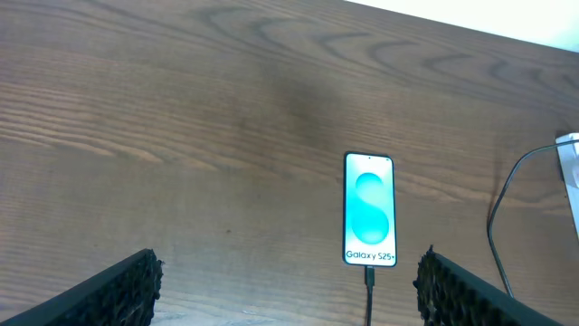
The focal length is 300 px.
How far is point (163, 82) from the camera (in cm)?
42.5
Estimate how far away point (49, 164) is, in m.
0.36
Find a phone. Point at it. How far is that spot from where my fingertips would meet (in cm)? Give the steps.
Where the fingertips would meet: at (288, 267), depth ≈ 9.5 cm
Phone: at (371, 250), depth ≈ 39.8 cm
Ahead = object depth - fingertip depth = 39.8 - 9.5 = 30.3 cm
Right of the fingertips ≈ 10.9 cm
Down from the fingertips ≈ 8.4 cm
Total distance = √(ahead² + right² + down²) = √(30.3² + 10.9² + 8.4²) = 33.3 cm
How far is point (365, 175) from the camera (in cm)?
42.9
